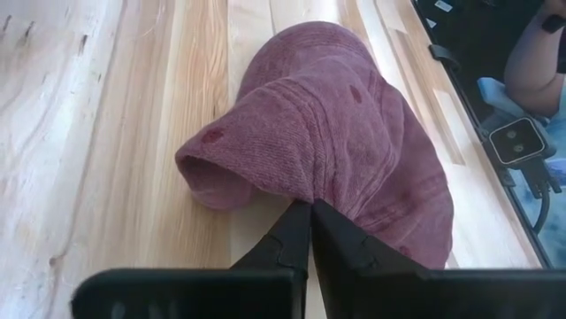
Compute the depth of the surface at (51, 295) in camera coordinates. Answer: approximately 11.8 centimetres
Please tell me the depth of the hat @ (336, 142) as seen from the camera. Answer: approximately 11.8 centimetres
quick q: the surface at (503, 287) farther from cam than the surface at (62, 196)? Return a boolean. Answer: false
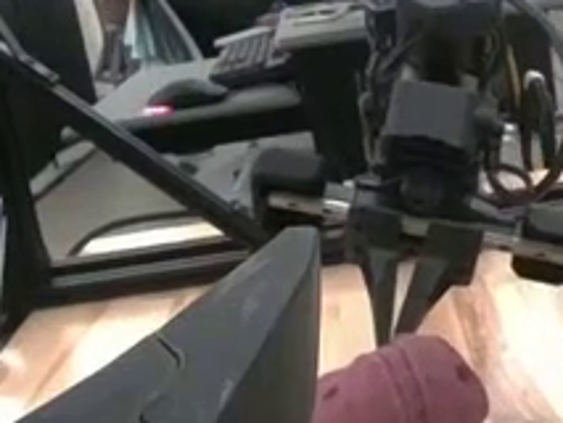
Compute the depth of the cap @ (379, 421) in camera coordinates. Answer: approximately 39.3 centimetres
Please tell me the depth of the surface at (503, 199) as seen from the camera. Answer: approximately 46.8 centimetres
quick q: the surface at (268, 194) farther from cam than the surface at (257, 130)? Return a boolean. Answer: false
